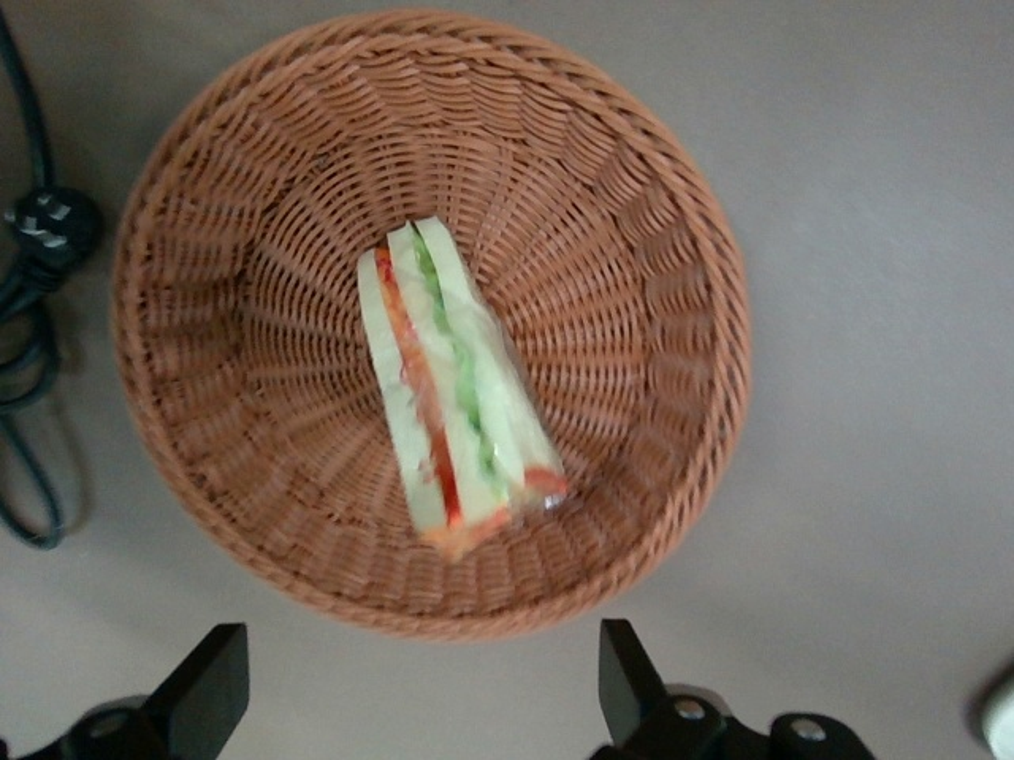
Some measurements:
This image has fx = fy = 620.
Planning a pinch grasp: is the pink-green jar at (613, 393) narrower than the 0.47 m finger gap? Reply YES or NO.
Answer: This image doesn't seem to have a pink-green jar in it.
